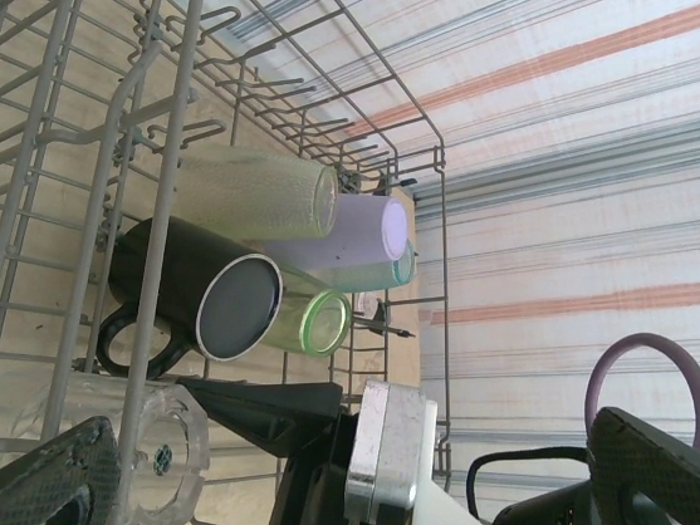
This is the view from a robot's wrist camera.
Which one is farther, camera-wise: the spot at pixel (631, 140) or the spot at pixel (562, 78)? The spot at pixel (631, 140).
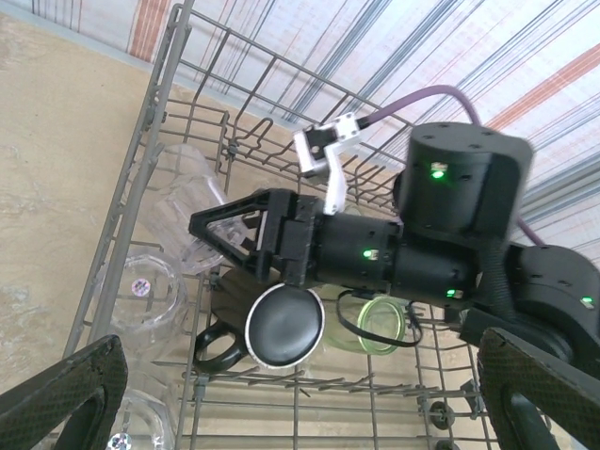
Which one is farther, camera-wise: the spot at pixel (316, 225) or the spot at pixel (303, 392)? The spot at pixel (303, 392).
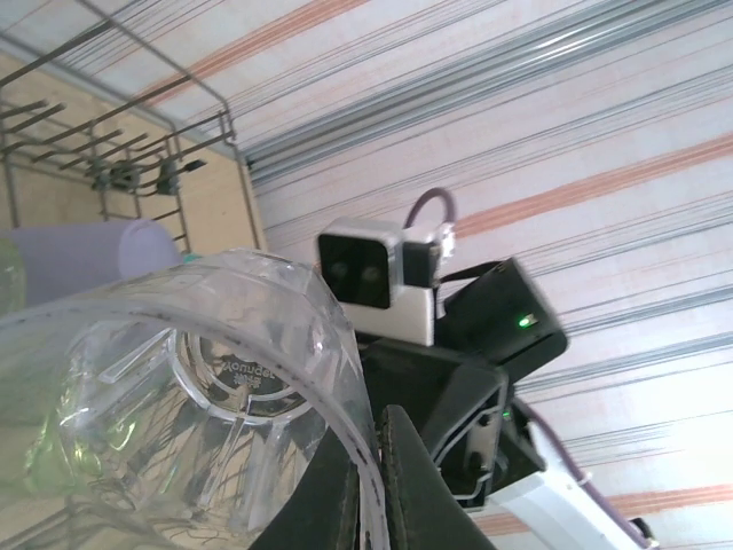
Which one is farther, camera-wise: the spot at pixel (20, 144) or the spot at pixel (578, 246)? The spot at pixel (578, 246).
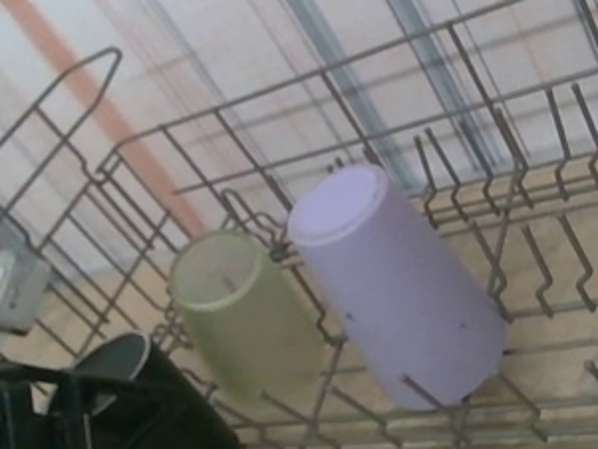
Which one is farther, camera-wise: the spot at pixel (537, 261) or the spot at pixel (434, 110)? The spot at pixel (434, 110).
